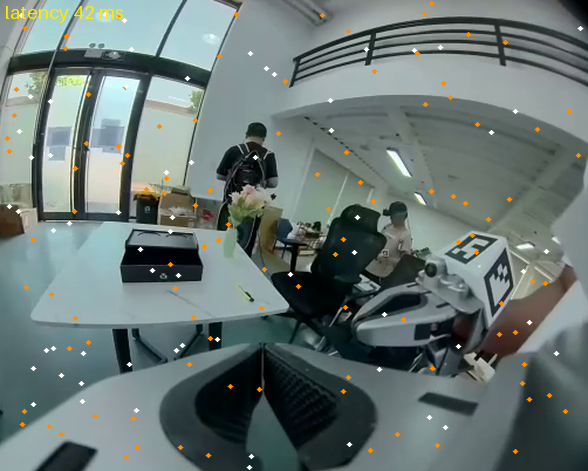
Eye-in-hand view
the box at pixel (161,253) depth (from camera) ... 47.7 cm
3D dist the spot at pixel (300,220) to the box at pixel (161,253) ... 401.0 cm
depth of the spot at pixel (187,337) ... 95.0 cm
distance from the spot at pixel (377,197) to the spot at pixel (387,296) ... 634.1 cm
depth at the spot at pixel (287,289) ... 124.4 cm
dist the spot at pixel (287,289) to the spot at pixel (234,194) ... 81.9 cm
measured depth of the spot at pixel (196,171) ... 261.7 cm
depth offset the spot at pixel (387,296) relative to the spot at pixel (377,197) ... -558.7 cm
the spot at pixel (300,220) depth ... 442.1 cm
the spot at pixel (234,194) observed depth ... 66.9 cm
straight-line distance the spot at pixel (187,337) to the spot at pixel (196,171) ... 260.9 cm
